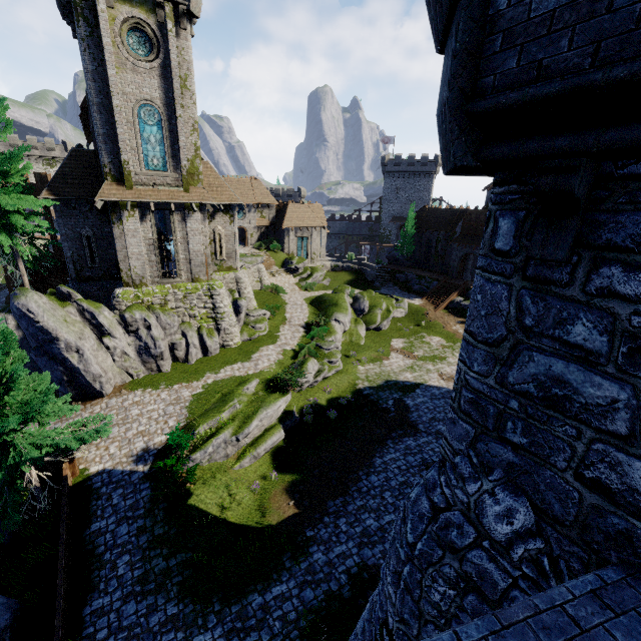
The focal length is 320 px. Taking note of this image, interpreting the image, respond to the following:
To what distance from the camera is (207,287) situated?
79.6 feet

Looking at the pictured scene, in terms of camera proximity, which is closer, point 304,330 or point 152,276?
point 152,276

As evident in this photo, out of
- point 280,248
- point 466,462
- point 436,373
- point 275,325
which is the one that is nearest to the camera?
point 466,462

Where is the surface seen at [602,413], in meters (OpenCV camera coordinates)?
(2.58, 0.85, 2.93)

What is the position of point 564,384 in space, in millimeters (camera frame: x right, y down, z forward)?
(2405, 627, 3160)

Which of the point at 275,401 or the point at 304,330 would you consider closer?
the point at 275,401

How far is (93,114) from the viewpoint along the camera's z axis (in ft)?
60.7

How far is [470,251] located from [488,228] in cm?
4236

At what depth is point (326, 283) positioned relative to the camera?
43.9m

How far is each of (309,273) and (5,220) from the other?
3015 cm

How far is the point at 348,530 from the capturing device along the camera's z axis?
14.1 m

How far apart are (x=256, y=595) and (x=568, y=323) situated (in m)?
14.1

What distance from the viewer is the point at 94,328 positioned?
2005 centimetres

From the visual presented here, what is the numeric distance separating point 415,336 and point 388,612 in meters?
31.1

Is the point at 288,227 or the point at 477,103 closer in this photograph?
the point at 477,103

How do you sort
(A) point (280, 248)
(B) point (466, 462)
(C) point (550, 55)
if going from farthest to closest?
(A) point (280, 248) > (B) point (466, 462) > (C) point (550, 55)

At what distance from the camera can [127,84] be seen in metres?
18.7

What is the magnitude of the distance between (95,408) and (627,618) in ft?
74.9

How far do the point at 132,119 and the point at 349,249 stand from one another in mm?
57884

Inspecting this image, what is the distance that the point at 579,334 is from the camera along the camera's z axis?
2.99 meters

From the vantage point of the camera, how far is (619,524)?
2957 millimetres

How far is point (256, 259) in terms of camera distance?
3656 centimetres

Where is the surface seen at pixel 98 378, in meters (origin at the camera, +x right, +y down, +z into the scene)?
(-13.16, 3.42, 19.02)
